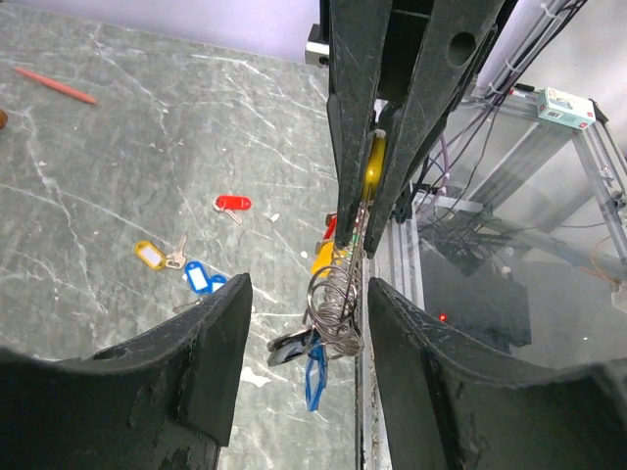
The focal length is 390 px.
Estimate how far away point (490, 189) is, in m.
0.698
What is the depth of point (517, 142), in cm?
78.9
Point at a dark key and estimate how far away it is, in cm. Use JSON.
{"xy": [293, 345], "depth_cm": 15.7}
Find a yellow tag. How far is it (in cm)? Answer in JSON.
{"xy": [150, 255], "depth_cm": 48.9}
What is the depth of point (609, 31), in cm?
86.3
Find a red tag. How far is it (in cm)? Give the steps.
Location: (233, 204)
Edges: (215, 203), (252, 203)
Span in pixels = 252 - 215 = 37 px
True span ≈ 5.3 cm
Depth = focal length * true span / span in pixels = 390 * 5.3 / 37 = 55.9 cm
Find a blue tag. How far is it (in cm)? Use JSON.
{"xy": [199, 276], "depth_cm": 48.7}
